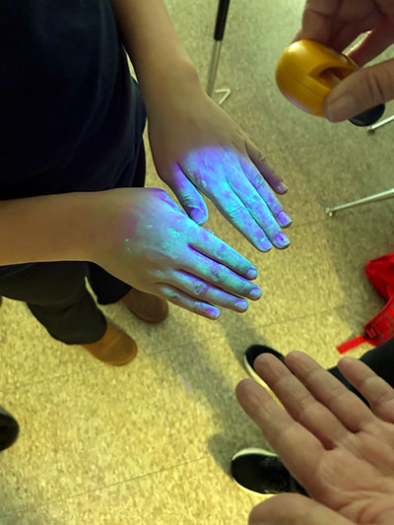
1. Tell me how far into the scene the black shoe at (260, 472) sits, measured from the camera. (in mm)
1205 mm
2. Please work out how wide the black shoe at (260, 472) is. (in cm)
8.1 cm
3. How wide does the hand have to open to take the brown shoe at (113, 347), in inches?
2.9 in
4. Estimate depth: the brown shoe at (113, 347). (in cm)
126.3 cm
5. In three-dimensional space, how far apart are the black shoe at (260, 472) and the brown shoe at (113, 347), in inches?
14.2 in
